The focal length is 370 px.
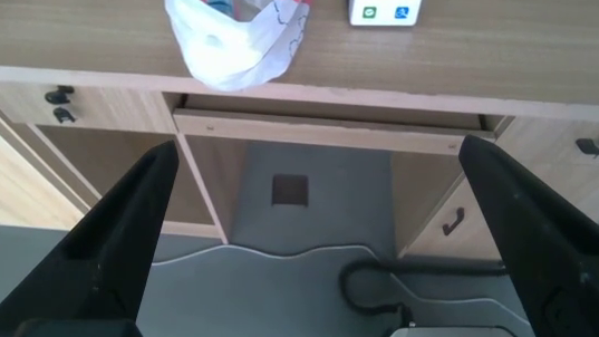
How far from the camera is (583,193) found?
69.5 cm

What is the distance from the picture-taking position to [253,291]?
104.3cm

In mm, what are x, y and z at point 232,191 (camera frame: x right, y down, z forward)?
(-198, 68, 1105)

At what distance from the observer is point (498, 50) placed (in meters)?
0.529

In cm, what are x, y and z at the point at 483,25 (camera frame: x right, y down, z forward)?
(27.1, -21.1, 56.1)

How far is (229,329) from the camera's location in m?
0.987

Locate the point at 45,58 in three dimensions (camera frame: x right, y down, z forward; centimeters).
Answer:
(-34.7, -15.0, 49.3)

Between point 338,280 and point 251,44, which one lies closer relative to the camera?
point 251,44

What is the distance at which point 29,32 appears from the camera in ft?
1.714

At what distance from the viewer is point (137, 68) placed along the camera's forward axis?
1.597ft

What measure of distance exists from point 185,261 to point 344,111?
29.23 inches

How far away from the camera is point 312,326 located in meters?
1.001

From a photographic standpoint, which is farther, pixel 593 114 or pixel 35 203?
pixel 35 203

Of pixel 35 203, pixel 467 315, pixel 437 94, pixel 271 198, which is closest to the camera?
pixel 437 94

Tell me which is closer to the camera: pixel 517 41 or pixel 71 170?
pixel 517 41

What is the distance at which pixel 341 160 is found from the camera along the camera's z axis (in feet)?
4.211

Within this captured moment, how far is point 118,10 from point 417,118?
48.7cm

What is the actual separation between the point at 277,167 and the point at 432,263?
0.559 m

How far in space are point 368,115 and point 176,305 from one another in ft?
2.538

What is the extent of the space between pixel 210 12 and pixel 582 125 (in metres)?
0.513

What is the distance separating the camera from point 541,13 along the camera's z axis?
0.580 metres

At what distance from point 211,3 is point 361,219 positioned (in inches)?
33.32

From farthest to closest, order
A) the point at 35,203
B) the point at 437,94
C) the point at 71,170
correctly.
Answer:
the point at 35,203, the point at 71,170, the point at 437,94
